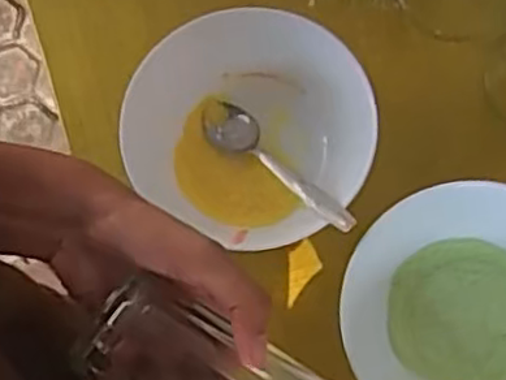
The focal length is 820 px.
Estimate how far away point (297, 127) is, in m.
0.466
